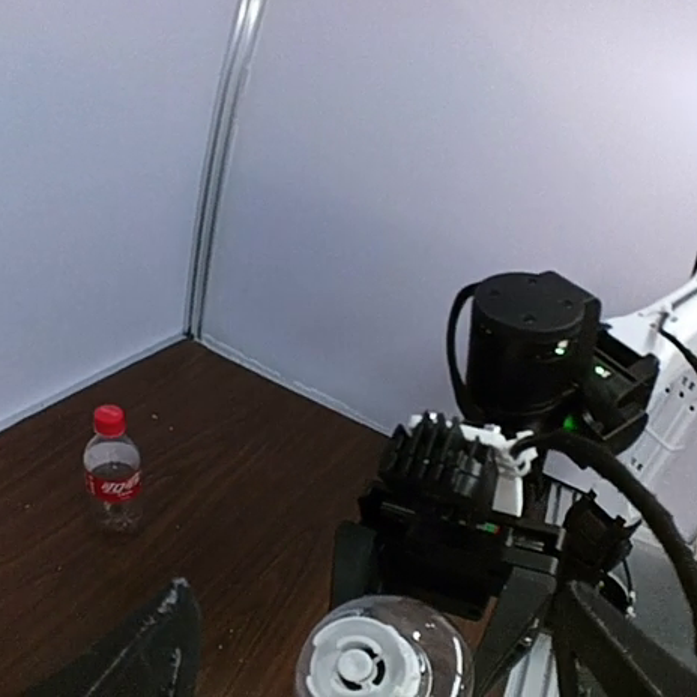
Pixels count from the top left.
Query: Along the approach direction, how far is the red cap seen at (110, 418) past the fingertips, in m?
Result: 0.304 m
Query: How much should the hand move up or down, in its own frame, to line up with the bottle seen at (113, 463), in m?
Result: 0.197 m down
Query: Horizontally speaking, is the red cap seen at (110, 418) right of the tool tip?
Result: no
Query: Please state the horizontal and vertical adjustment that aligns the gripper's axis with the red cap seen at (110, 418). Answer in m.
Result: 0.253 m to the left; 0.149 m down
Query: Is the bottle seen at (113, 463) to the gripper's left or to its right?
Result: left
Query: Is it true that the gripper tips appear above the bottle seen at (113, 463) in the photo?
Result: no
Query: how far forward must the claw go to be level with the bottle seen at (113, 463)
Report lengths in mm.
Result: 296 mm
